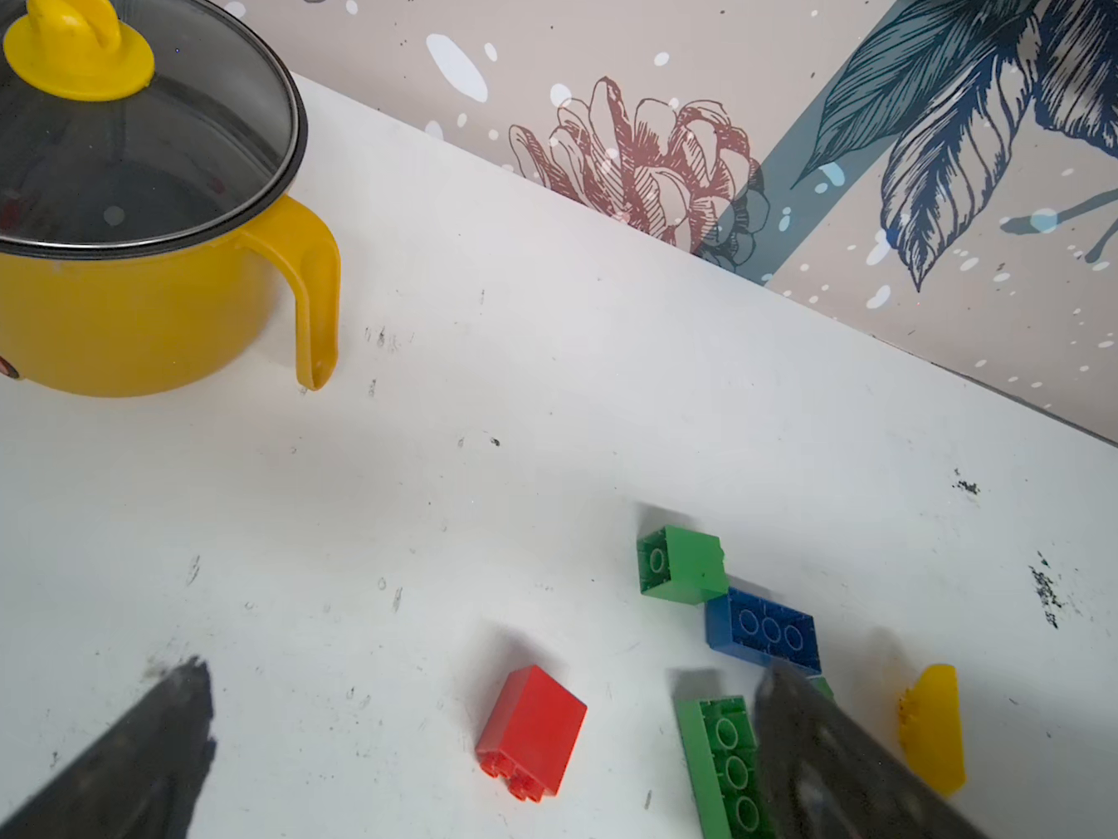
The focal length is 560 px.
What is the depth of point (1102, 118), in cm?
43.5
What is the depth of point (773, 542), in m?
0.40
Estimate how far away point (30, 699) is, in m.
0.22
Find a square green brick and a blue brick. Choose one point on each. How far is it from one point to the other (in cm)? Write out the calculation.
Square green brick: at (678, 556), depth ≈ 32.4 cm
Blue brick: at (756, 629), depth ≈ 33.0 cm
Difference in the image plane ≈ 6.4 cm
Depth difference = 33.0 - 32.4 = 0.6 cm
Straight-line distance = sqrt(difference in the image plane^2 + depth difference^2) = sqrt(6.4^2 + 0.6^2) = 6.4 cm
